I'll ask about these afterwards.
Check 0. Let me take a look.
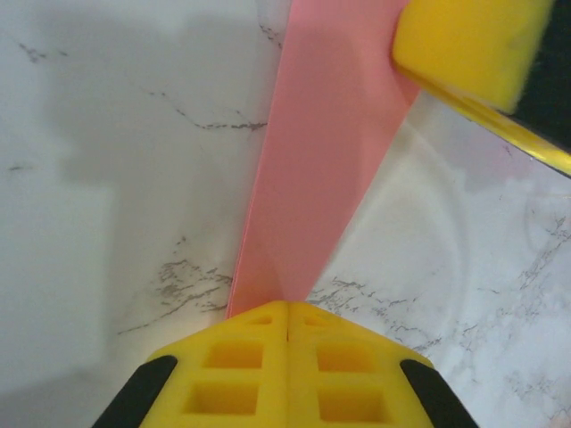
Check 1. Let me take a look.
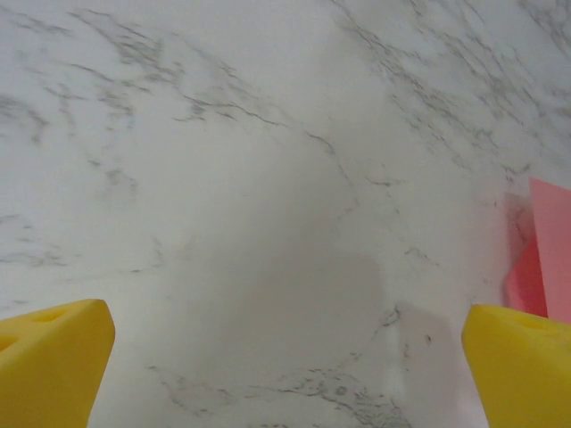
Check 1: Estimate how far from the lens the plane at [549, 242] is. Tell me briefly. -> Looks like 7.6 inches.
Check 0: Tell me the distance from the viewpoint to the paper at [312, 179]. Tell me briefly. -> Roughly 3.7 inches.
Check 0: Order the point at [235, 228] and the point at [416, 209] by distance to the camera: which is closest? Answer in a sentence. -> Pretty sure it's the point at [235, 228].
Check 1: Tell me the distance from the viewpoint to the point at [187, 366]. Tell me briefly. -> 5.5 inches or so.
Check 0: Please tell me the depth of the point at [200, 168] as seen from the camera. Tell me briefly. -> Roughly 3.0 inches.
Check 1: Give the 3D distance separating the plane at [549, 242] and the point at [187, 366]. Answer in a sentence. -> That's roughly 7.8 inches.
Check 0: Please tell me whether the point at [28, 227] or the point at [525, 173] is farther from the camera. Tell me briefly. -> the point at [525, 173]
